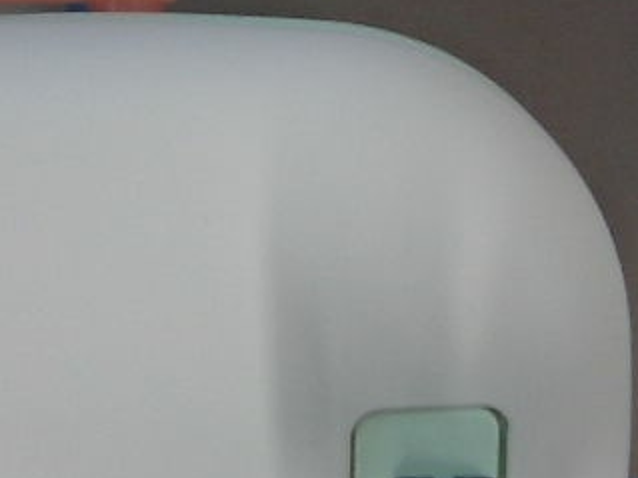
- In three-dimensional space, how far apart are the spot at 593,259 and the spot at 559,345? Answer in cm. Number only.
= 1.7
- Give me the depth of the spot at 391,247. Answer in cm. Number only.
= 15.6
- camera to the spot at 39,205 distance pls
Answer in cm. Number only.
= 15.5
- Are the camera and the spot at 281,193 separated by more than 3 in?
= Yes
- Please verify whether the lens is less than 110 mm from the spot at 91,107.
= No
